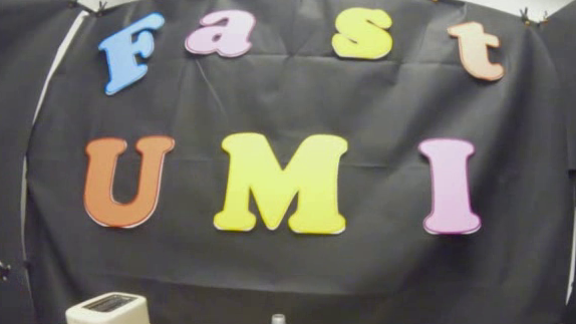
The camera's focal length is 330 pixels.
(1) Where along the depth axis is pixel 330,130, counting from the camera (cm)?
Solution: 95.1 cm.
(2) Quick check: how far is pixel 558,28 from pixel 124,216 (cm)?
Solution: 170.3 cm.
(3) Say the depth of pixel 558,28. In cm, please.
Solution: 81.8 cm.
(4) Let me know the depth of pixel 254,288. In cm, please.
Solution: 82.5 cm.
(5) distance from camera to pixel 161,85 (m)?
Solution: 1.002 m.
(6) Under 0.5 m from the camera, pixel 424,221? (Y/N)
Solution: N.
